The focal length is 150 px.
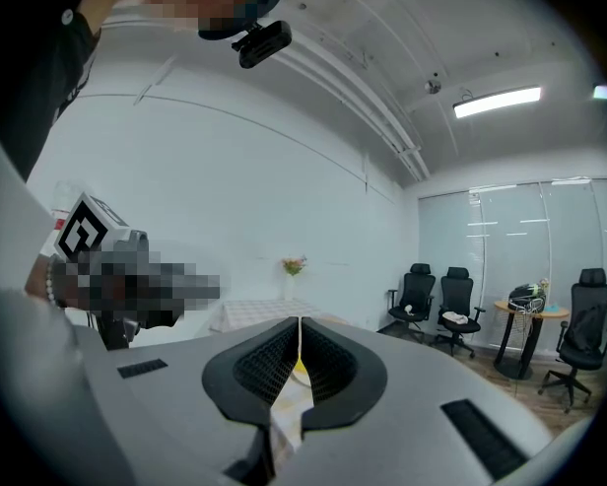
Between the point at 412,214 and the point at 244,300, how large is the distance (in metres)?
2.862

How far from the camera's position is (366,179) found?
68.99 inches

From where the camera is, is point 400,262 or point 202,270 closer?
point 202,270

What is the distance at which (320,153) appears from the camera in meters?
1.354

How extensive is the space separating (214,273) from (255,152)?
0.927m

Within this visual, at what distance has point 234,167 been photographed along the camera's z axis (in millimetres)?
928

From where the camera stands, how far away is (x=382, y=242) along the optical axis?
6.342 ft

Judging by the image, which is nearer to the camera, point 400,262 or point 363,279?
point 363,279

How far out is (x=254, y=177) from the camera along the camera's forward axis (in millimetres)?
1010

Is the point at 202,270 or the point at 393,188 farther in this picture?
the point at 393,188

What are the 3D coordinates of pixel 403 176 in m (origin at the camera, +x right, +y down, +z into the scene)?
(1.970, -1.302, 2.465)

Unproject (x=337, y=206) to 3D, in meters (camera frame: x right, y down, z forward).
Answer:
(0.342, -0.368, 1.454)

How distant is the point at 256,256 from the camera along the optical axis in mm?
1020

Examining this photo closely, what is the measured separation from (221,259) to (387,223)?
2.152 m

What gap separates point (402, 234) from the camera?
2326 mm

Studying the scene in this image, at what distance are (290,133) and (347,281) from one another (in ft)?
5.124

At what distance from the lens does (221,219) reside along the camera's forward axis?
0.894m
